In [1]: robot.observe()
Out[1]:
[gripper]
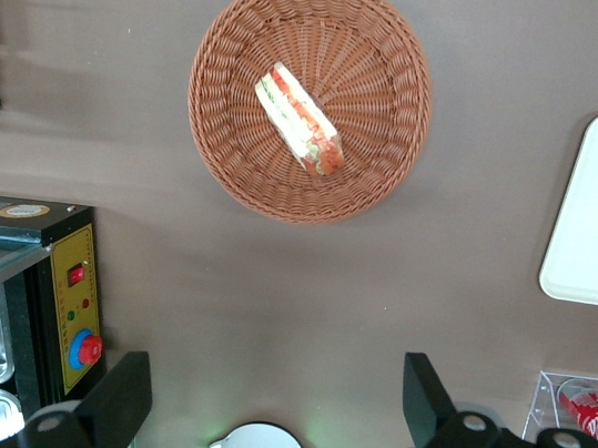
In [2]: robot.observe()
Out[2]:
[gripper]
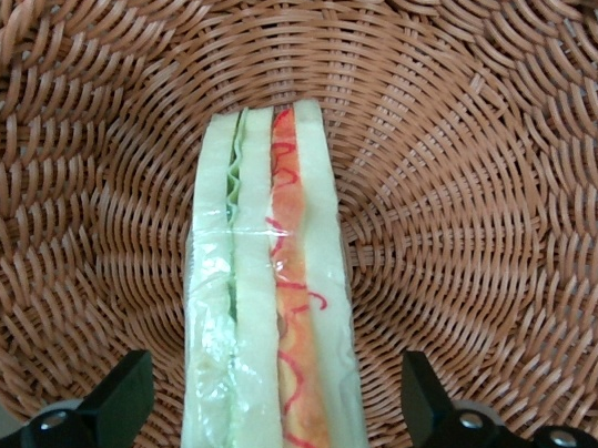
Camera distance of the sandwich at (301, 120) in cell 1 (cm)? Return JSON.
{"value_cm": 47.5}
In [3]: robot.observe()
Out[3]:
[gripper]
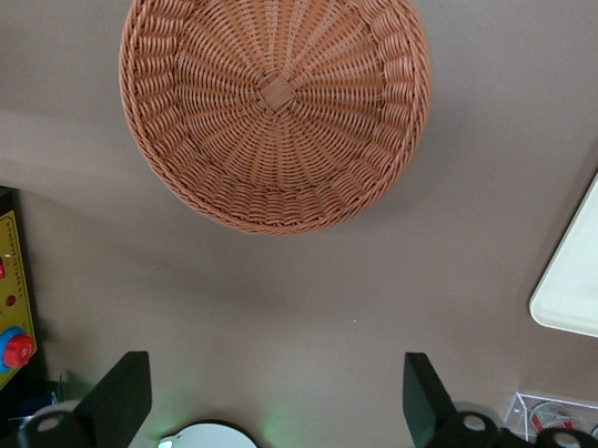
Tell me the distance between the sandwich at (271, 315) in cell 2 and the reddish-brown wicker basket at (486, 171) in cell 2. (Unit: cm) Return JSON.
{"value_cm": 12.7}
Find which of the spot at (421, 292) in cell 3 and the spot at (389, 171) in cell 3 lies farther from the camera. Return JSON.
{"value": "spot at (421, 292) in cell 3"}
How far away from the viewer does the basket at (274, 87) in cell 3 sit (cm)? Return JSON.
{"value_cm": 44.3}
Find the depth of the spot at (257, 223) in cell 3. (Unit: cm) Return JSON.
{"value_cm": 47.3}
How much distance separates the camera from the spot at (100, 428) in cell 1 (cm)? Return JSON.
{"value_cm": 11.6}
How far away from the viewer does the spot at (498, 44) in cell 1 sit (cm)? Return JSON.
{"value_cm": 52.5}
